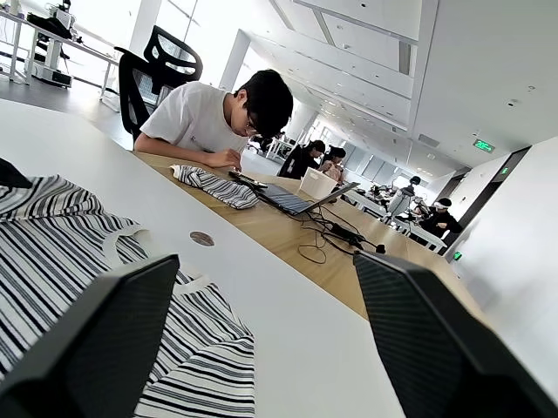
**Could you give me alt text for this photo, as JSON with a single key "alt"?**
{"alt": "Striped garment on a white table in front of a gripper, with people working in a bright room behind"}

**Roughly how far is the laptop near <283, 199> from the bunched striped cloth near <214, 185> in the actual scene? A rough figure will do.**
301 mm

**Which is the more faraway one, the wooden desk near <330, 279> or the laptop near <283, 199>?**
The laptop

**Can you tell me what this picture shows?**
A tilted view from between two dark gripper fingers shows striped clothing on a white tabletop, with a person in a white T-shirt leaning over a table beyond it and more people in the background.

**Say which is more distant from the camera: the spot at <273, 250> or the spot at <173, 269>.**
The spot at <273, 250>

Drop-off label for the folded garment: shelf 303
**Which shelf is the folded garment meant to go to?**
Shelf 303

**Does the bunched striped cloth near <214, 185> or the spot at <381, 306> sit farther from the camera?**
The bunched striped cloth near <214, 185>

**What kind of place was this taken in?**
It is a bright, open office-like room with long tables.

